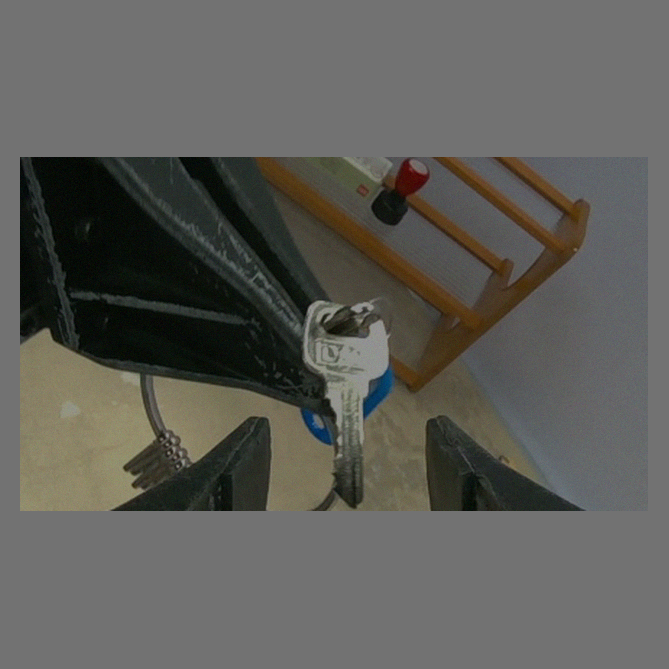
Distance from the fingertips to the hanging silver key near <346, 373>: 0.6 inches.
